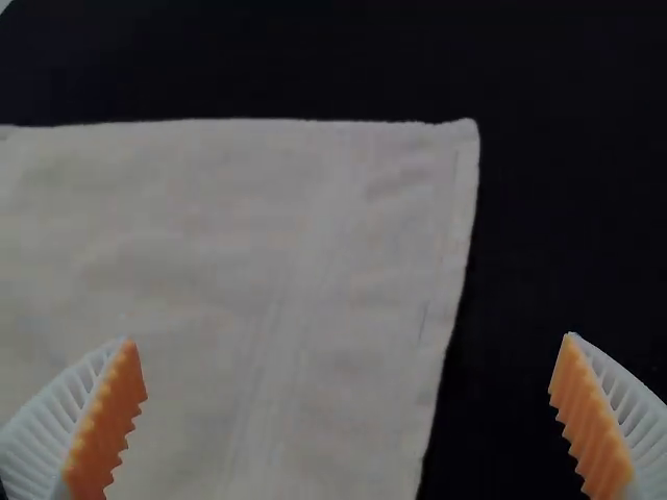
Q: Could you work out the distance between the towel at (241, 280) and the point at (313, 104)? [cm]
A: Roughly 13.8 cm in a straight line.
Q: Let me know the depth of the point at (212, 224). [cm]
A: The point at (212, 224) sits about 33.4 cm away.
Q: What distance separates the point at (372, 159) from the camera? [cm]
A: 33.6 cm or so.
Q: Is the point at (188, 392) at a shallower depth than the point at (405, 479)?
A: no
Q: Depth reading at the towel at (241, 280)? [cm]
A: About 30.8 cm.
